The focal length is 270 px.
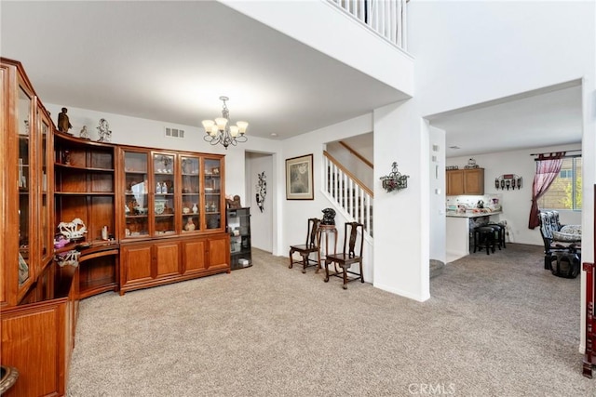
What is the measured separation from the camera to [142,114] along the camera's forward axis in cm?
416

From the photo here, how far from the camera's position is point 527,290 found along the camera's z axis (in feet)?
12.3

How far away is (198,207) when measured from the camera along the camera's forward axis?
15.1 ft

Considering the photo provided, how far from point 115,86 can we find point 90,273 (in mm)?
2647

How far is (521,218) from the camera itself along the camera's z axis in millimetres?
7410

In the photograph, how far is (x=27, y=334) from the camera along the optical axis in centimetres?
160

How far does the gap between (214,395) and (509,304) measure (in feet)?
11.2

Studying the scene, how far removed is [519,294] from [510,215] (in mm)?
5047

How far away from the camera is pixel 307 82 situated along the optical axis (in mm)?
3020

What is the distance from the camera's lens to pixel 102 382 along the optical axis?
6.43ft

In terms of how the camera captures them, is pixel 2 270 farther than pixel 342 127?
No

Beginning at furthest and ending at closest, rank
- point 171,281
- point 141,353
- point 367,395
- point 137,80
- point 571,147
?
point 571,147, point 171,281, point 137,80, point 141,353, point 367,395

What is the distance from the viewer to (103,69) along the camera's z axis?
270cm

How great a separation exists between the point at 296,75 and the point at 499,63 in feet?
6.73

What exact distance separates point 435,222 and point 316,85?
140 inches

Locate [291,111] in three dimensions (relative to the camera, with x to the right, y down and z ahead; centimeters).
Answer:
(-9, -129, 403)

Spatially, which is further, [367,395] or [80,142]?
[80,142]

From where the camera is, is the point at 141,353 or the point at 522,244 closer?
the point at 141,353

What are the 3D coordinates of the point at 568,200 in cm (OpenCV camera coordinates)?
(663, 5, 671)

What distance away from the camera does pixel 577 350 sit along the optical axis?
230cm

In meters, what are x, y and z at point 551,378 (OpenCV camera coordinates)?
(1.83, 1.30, 1.97)

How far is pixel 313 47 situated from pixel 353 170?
13.3 ft

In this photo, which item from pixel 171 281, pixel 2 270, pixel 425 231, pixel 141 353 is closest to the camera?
pixel 2 270
